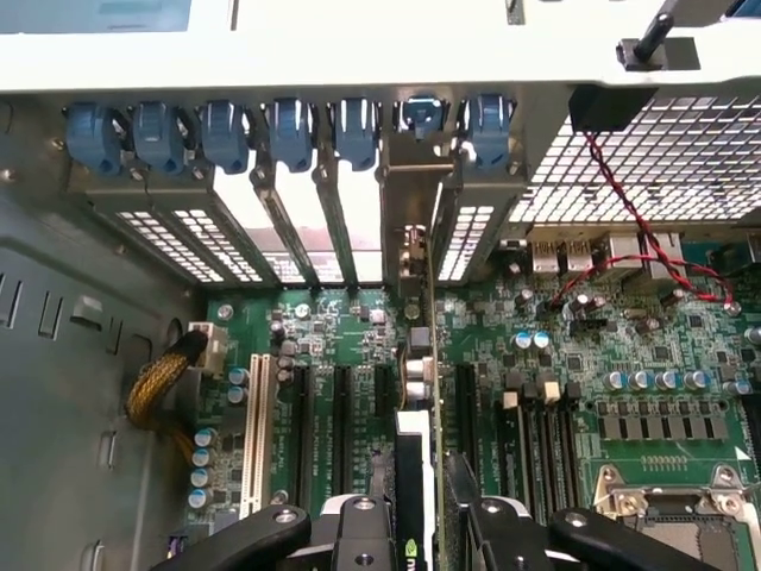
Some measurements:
A cursor meant for the blue latch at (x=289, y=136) was placed on the blue clip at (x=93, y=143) by mistake. Which direction, as seen in this photo, corrects it: right or left?
right
Suppose the blue clip leans over sideways onto the blue latch. Which side of the blue clip should be propped, left or right, camera's view?
right
